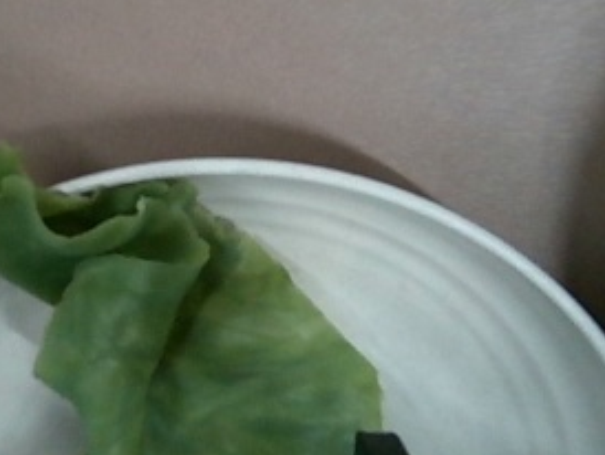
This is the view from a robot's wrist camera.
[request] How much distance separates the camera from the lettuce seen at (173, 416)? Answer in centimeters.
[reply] around 19.2cm
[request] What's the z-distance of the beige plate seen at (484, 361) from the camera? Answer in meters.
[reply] around 0.205m
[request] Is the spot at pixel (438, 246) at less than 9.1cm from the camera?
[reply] no
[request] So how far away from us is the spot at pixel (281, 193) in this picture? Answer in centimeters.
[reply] around 17.9cm
